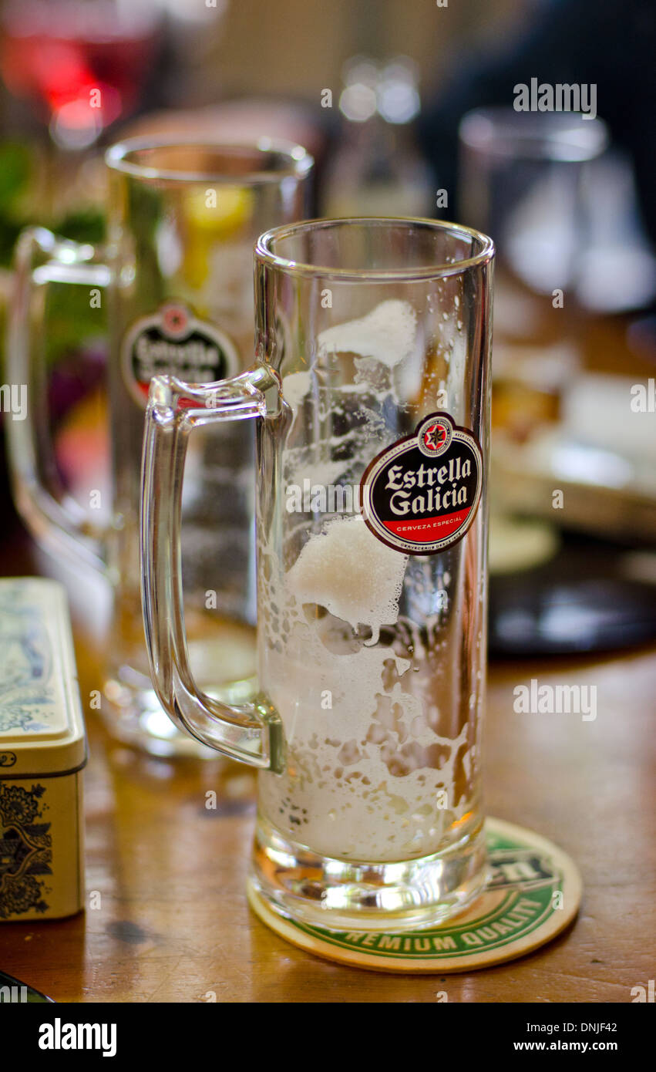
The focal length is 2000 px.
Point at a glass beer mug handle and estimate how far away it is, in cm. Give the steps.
Pixel: (164, 561)
Opposite edges: (180, 381), (213, 747)
Size in the image = √((213 − 180)² + (747 − 381)²) = 367 px
Physical size ≈ 10.1 cm
Depth = focal length × physical size ÷ size in the image = 2000 × 10.1 ÷ 367 = 55.0 cm
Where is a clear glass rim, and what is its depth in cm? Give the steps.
Pixel: (375, 274)
Opposite edges: (255, 250), (493, 250)
Size in the image = 493 − 255 = 238 px
Physical size ≈ 6.4 cm
Depth = focal length × physical size ÷ size in the image = 2000 × 6.4 ÷ 238 = 53.8 cm
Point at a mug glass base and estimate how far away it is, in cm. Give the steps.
Pixel: (367, 884)
Opposite edges: (249, 880), (485, 884)
Size in the image = √((485 − 249)² + (884 − 880)²) = 236 px
Physical size ≈ 6.7 cm
Depth = focal length × physical size ÷ size in the image = 2000 × 6.7 ÷ 236 = 56.8 cm
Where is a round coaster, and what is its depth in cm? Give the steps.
Pixel: (469, 935)
Opposite edges: (296, 945), (579, 884)
Size in the image = √((579 − 296)² + (945 − 884)²) = 289 px
Physical size ≈ 8.3 cm
Depth = focal length × physical size ÷ size in the image = 2000 × 8.3 ÷ 289 = 57.4 cm
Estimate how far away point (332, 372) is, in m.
0.544
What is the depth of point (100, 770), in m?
0.668
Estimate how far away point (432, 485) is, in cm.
53.4
